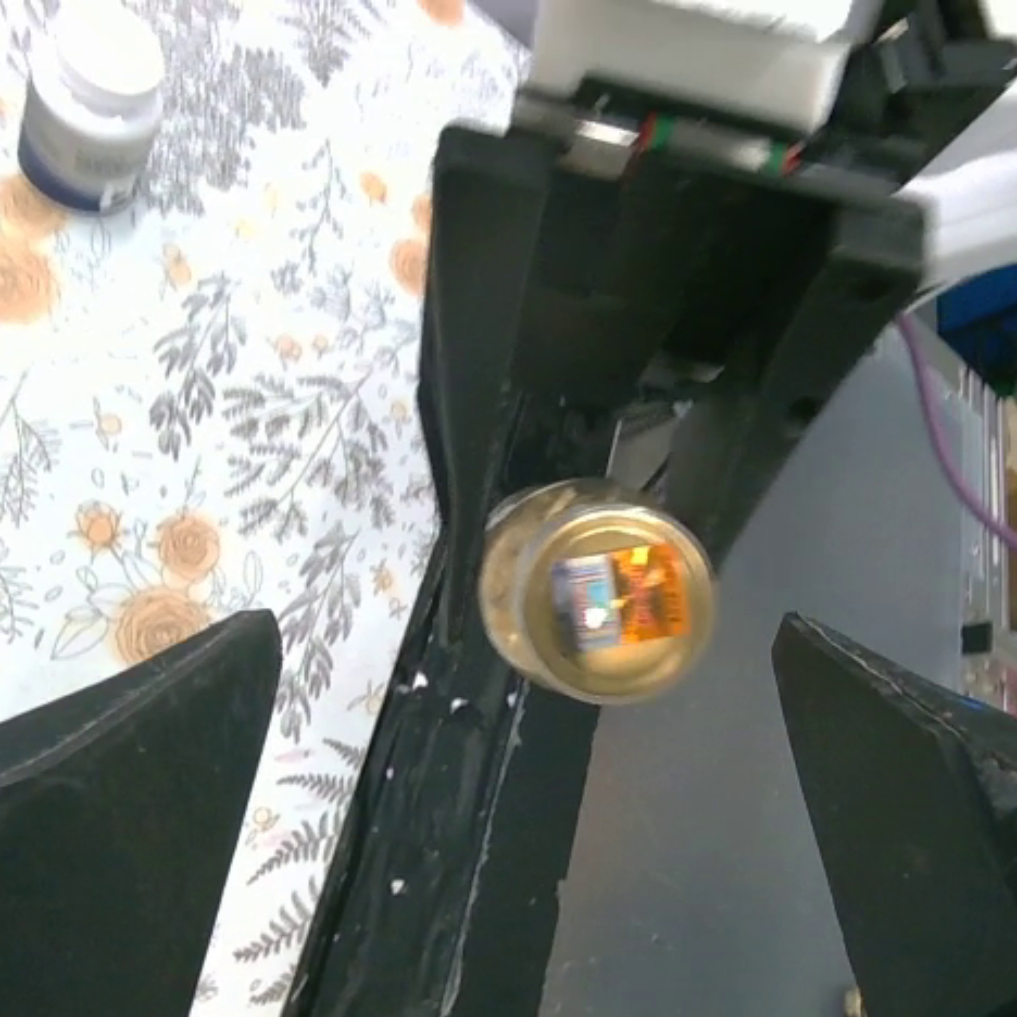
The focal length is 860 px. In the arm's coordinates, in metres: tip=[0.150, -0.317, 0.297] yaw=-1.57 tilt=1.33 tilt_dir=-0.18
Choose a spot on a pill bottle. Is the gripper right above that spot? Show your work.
Pill bottle: pixel (96, 107)
Spot straight below the gripper: (152, 773)
Error right in the picture ≈ -0.083 m
Error up in the picture ≈ 0.244 m
Picture right, in the arm's axes = (cos(yaw), sin(yaw)) = (cos(-1.57), sin(-1.57)) = (0.001, -1.000)
Picture up, in the arm's axes = (-sin(yaw), cos(yaw)) = (1.000, 0.001)
Move = error right × picture right + error up × picture up = -0.083 × (0.001, -1.000) + 0.244 × (1.000, 0.001) = (0.244, 0.083) m
New position = tip + move = (0.150, -0.317) + (0.244, 0.083) = (0.394, -0.234) m
Length of the move = √(0.244² + 0.083²) = 0.258 m
Lined up (within 0.02 m)? 0.258 ≥ 0.02, so no
